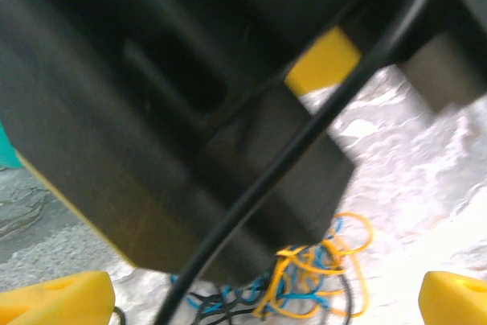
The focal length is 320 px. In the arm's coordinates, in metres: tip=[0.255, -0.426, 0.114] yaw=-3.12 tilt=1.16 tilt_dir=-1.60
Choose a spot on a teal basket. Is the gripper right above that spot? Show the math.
Teal basket: pixel (10, 160)
Going straight down, the gripper lands at: (265, 289)
Error right in the picture ≈ -0.157 m
Error up in the picture ≈ 0.101 m
Picture right, in the arm's axes = (cos(yaw), sin(yaw)) = (cos(-3.12), sin(-3.12)) = (-1.000, -0.022)
Picture up, in the arm's axes = (-sin(yaw), cos(yaw)) = (0.022, -1.000)
Move = error right * picture right + error up * picture up = -0.157 * (-1.000, -0.022) + 0.101 * (0.022, -1.000) = (0.159, -0.098) m
Target = tip + move = (0.255, -0.426) + (0.159, -0.098) = (0.414, -0.524) m
Distance to move = sqrt(0.159^2 + (-0.098)^2) = 0.187 m
Lined up (within 0.02 m)? 0.187 >= 0.02, so no
